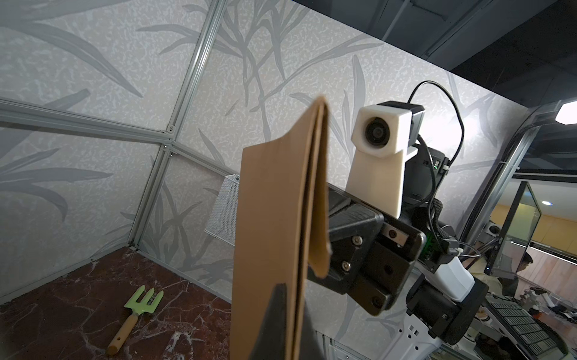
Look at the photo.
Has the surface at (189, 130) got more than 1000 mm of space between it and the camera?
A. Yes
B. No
B
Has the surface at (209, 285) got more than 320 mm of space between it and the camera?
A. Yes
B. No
A
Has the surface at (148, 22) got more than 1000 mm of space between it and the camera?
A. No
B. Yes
A
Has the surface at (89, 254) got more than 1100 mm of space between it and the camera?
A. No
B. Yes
A
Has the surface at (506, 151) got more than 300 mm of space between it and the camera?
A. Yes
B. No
A
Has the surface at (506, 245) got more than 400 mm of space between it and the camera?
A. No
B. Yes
B
